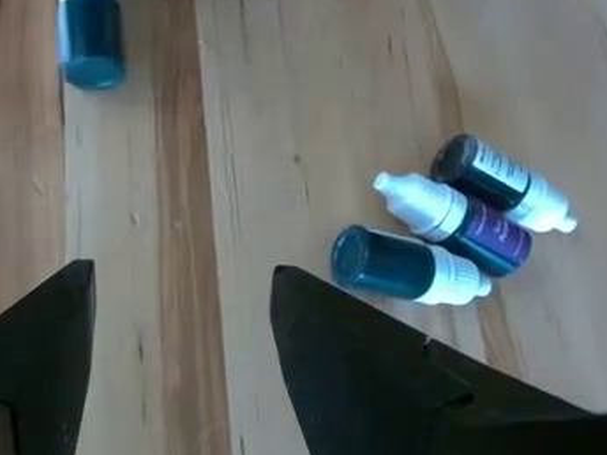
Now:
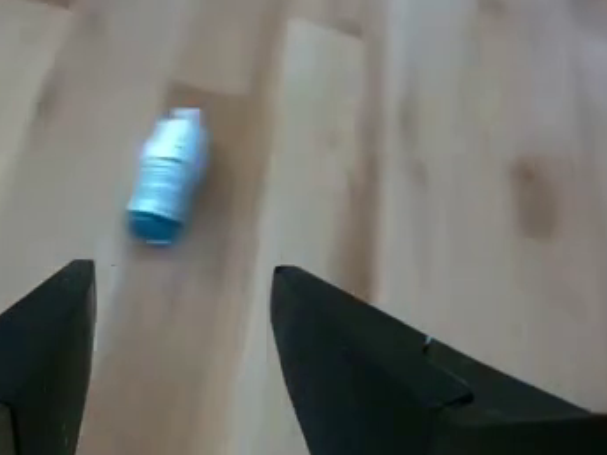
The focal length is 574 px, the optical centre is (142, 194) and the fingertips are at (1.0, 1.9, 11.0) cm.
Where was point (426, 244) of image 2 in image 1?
[248, 21]
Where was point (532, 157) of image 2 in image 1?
out of view
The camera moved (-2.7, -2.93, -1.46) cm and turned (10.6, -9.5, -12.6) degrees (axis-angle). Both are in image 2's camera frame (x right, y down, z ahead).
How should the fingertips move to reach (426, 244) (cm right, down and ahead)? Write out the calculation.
Same point in image 1: (248, 21)
Lens distortion: small
Corrected for the turn = (248, 21) rotated by (-10.6, 9.5, 12.6) degrees = (369, 164)
Parallax in y = 164 − 244 = -80 px
Pixels from centre = 164 − 194 = -30 px
Depth = (focal length × move down − pixels from centre × move ahead) ÷ parallax = (574 × (-2.93) − (-30) × (-1.46)) ÷ (-80) = (-1681.82 − 43.8) ÷ (-80) = -1725.62 ÷ (-80) = 21.6 cm
Right of the camera = (x − centre x) × depth ÷ focal length = (426 − 142) × 21.6 ÷ 574 = 10.7 cm
Down from the camera = (y − centre y) × depth ÷ focal length = (244 − 194) × 21.6 ÷ 574 = 1.9 cm
From the fingertips = (right, down, depth) − fingertips = (10.7, 1.9, 21.6) − (1.0, 1.9, 11.0) = (9.7, 0.0, 10.6) cm
Would closing now pinch that exact spot? no
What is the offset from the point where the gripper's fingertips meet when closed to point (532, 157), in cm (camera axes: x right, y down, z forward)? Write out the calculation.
Same point in image 1: out of view, so can't triangulate
Depth by eye ≈ 23.3 cm
Right of the camera ≈ 16.0 cm
Down from the camera ≈ -1.5 cm
From the fingertips = (right, down, depth) − fingertips = (16.0, -1.5, 23.3) − (1.0, 1.9, 11.0) = (15.0, -3.4, 12.3) cm
Would closing now pinch that exact spot? no
